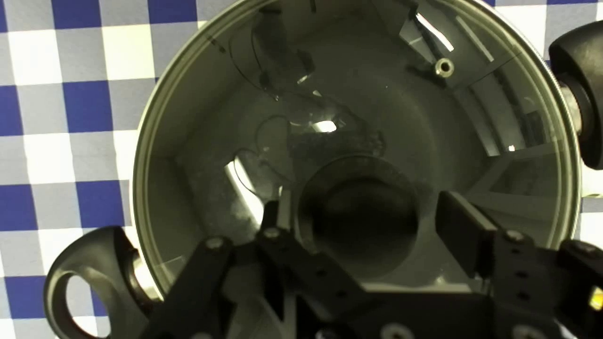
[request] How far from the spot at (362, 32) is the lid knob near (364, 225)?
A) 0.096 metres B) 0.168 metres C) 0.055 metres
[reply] B
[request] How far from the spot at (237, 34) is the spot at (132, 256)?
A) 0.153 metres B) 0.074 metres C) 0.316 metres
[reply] A
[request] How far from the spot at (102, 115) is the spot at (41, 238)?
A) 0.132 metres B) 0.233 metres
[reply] A
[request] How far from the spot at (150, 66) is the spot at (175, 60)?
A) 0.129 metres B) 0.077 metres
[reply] A
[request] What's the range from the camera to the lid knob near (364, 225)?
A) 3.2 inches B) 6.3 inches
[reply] B
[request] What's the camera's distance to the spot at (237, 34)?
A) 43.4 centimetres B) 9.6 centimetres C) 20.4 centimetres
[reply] C
